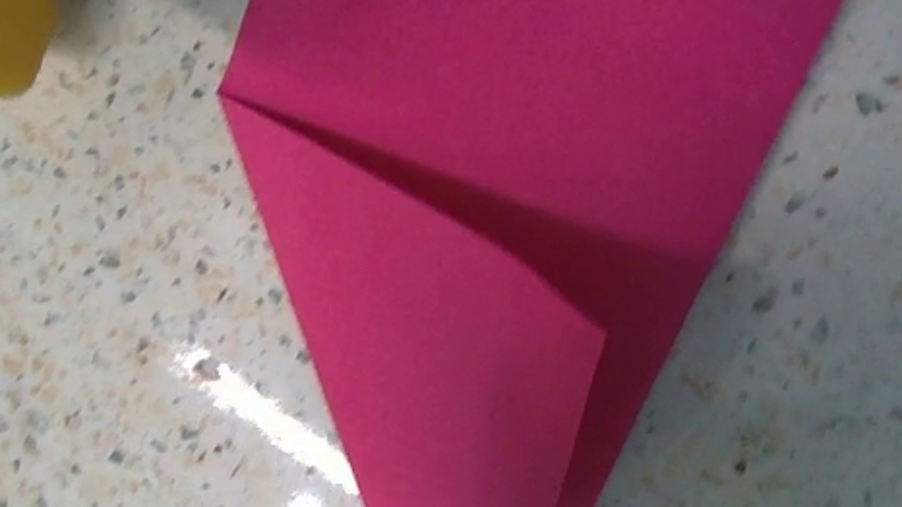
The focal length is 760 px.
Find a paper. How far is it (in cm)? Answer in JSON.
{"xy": [508, 88], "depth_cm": 13.0}
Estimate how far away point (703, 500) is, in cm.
12.9
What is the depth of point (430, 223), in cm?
13.3
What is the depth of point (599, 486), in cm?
13.2
